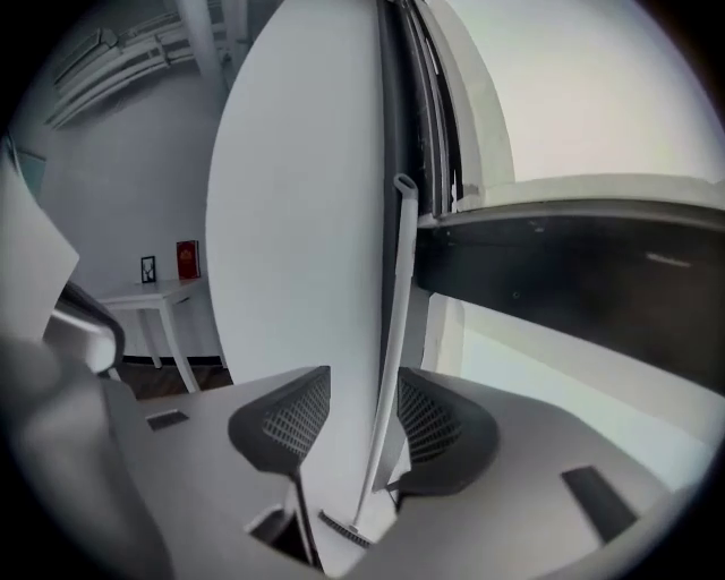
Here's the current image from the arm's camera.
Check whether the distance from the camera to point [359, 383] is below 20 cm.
nope
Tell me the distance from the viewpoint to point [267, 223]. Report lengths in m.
0.196 m
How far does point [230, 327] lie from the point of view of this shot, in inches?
7.8 in
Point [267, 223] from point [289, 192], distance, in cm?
5.0 cm
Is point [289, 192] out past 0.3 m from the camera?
nope
